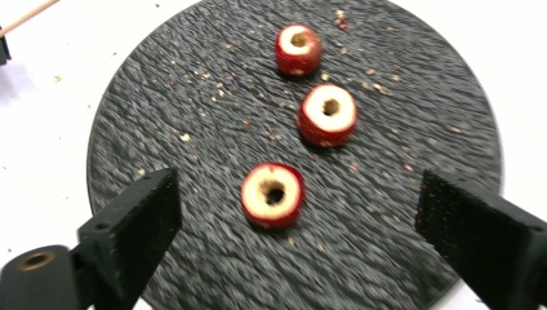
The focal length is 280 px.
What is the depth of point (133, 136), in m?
0.155
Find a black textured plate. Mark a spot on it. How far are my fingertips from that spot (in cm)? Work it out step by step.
Where the fingertips would meet: pixel (295, 171), depth ≈ 11.2 cm
Black textured plate: pixel (161, 102), depth ≈ 16.6 cm
Forward = object depth - fingertip depth = 16.6 - 11.2 = 5.4 cm
Right of the fingertips ≈ -7.5 cm
Down from the fingertips ≈ -3.7 cm
Distance = sqrt(forward^2 + right^2 + down^2) = sqrt(5.4^2 + (-7.5)^2 + (-3.7)^2) = 10.0 cm
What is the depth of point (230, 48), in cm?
18.0
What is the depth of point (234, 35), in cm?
18.2
